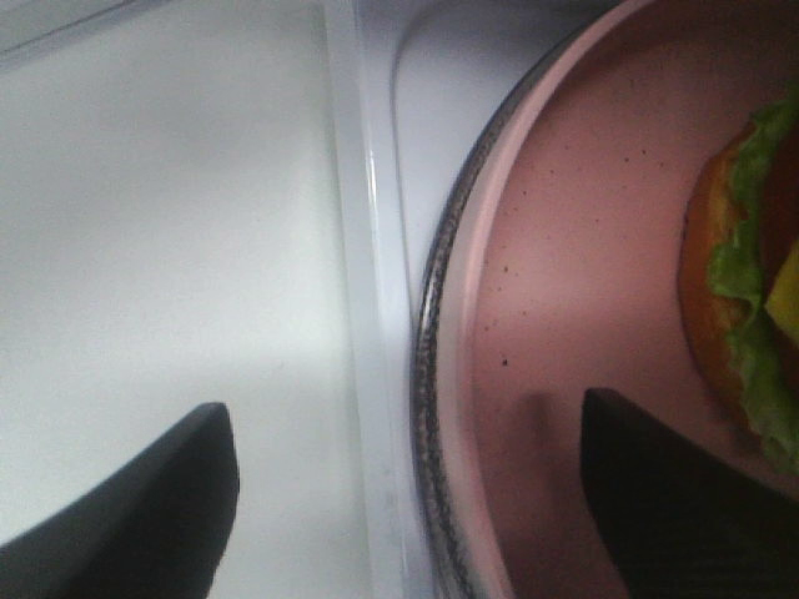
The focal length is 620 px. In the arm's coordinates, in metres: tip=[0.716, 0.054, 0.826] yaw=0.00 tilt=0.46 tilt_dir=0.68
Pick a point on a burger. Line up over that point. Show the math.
Burger: pixel (749, 288)
Going straight down, the gripper lands at: (299, 353)
Gap right in the image ≈ 0.084 m
Gap up in the image ≈ 0.027 m
Image right, in the arm's axes = (cos(yaw), sin(yaw)) = (cos(0.00), sin(0.00)) = (1.000, 0.000)
Image up, in the arm's axes = (-sin(yaw), cos(yaw)) = (0.000, 1.000)
Move = gap right · image right + gap up · image up = 0.084 · (1.000, 0.000) + 0.027 · (0.000, 1.000) = (0.084, 0.027) m
New position = tip + move = (0.716, 0.054) + (0.084, 0.027) = (0.800, 0.081) m
Length of the move = √(0.084² + 0.027²) = 0.088 m
Already lined up (within 0.02 m)? 0.088 ≥ 0.02, so no
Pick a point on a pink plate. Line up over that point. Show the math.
Pink plate: pixel (562, 288)
Going straight down, the gripper lands at: (299, 353)
Gap right in the image ≈ 0.057 m
Gap up in the image ≈ 0.025 m
Image right, in the arm's axes = (cos(yaw), sin(yaw)) = (cos(0.00), sin(0.00)) = (1.000, 0.000)
Image up, in the arm's axes = (-sin(yaw), cos(yaw)) = (0.000, 1.000)
Move = gap right · image right + gap up · image up = 0.057 · (1.000, 0.000) + 0.025 · (0.000, 1.000) = (0.057, 0.025) m
New position = tip + move = (0.716, 0.054) + (0.057, 0.025) = (0.773, 0.079) m
Length of the move = √(0.057² + 0.025²) = 0.062 m
Already lined up (within 0.02 m)? 0.062 ≥ 0.02, so no
